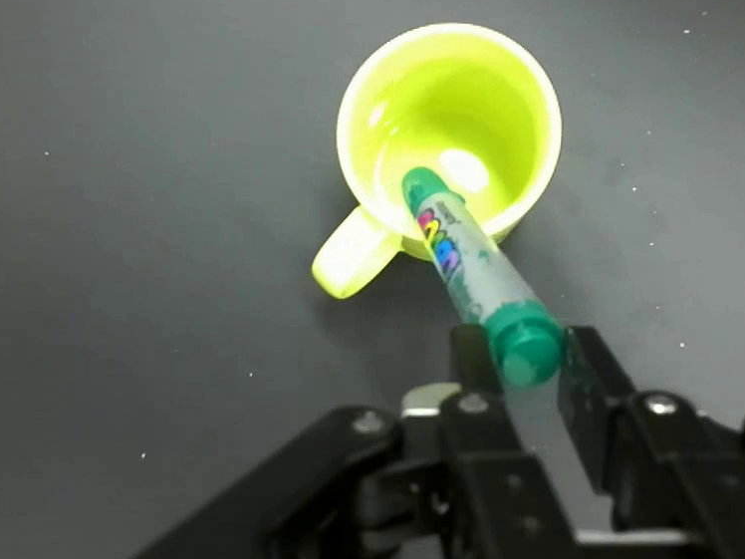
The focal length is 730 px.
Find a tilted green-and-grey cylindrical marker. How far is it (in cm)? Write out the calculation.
Location: (478, 270)
Opposite edges: (449, 294), (506, 257)
Size in pixels = √((506 − 449)² + (294 − 257)²) = 68 px
Real size ≈ 1.9 cm
Depth = focal length × real size ÷ size in pixels = 730 × 1.9 ÷ 68 = 20.4 cm
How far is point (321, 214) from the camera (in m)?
0.380
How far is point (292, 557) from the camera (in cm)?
9.8
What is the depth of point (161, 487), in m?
0.377
